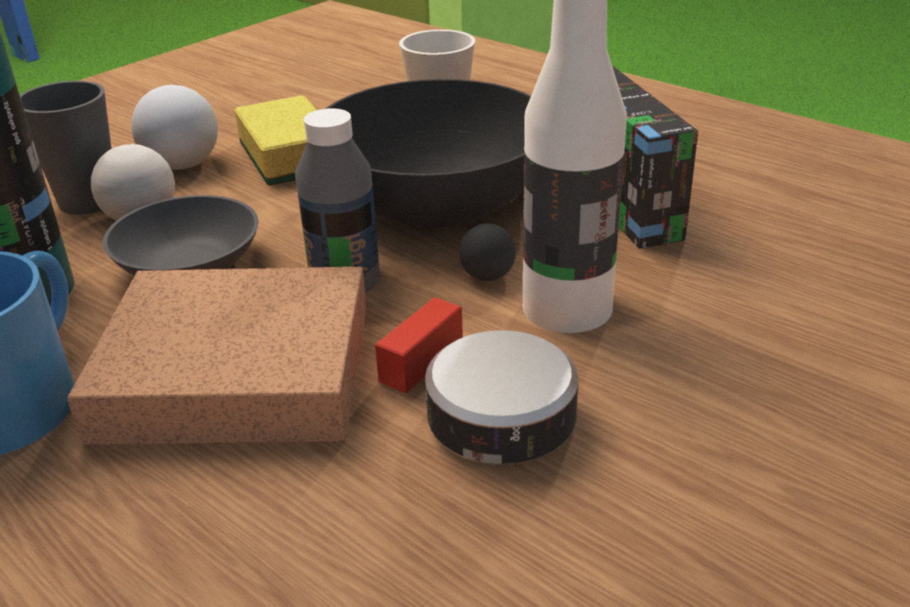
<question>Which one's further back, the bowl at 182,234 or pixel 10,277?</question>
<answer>the bowl at 182,234</answer>
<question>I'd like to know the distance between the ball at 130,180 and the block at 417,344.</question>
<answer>roughly 295 millimetres</answer>
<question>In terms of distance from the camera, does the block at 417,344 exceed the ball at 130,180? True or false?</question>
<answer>false</answer>
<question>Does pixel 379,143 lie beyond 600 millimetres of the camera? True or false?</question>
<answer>true</answer>
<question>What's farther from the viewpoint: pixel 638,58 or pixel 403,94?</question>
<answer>pixel 638,58</answer>
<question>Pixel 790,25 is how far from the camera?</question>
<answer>roughly 3142 millimetres</answer>
